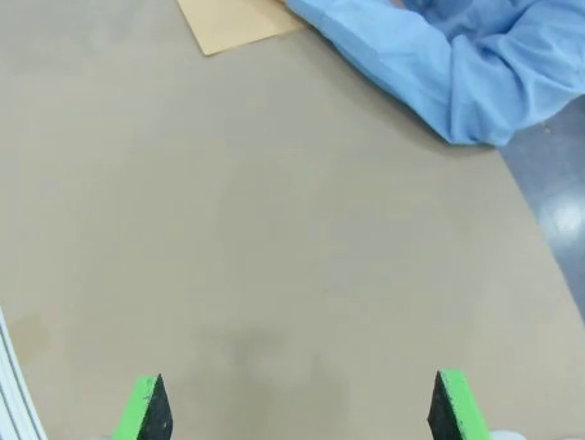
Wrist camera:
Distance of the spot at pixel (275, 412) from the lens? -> Depth: 41.8cm.
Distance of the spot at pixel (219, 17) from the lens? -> Depth: 55.2cm.
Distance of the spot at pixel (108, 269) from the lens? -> Depth: 44.2cm.
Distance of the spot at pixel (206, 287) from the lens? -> Depth: 44.8cm.
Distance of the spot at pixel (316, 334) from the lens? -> Depth: 44.6cm.
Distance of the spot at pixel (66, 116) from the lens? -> Depth: 48.8cm.
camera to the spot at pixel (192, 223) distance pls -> It's 46.7cm away.
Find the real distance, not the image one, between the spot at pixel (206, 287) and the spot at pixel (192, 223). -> It comes to 6.6cm.
